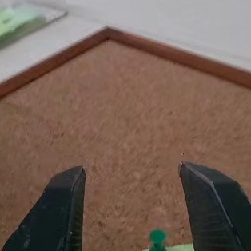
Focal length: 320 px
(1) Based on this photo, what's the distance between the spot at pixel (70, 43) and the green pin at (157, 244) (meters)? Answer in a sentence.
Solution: The Euclidean distance from the spot at pixel (70, 43) to the green pin at (157, 244) measures 0.238 meters.
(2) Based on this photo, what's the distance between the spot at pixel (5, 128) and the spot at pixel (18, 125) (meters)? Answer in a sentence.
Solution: The Euclidean distance from the spot at pixel (5, 128) to the spot at pixel (18, 125) measures 0.009 meters.
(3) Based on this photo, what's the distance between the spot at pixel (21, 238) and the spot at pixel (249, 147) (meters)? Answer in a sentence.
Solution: The Euclidean distance from the spot at pixel (21, 238) to the spot at pixel (249, 147) measures 0.145 meters.
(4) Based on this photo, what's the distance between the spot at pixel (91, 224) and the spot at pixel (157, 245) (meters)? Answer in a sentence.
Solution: The Euclidean distance from the spot at pixel (91, 224) to the spot at pixel (157, 245) measures 0.033 meters.
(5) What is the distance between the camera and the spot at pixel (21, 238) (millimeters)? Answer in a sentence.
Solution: Seen from the camera, the spot at pixel (21, 238) lies at a depth of 63 millimeters.
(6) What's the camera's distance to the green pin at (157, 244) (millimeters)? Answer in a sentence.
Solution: The green pin at (157, 244) sits 125 millimeters from the camera.
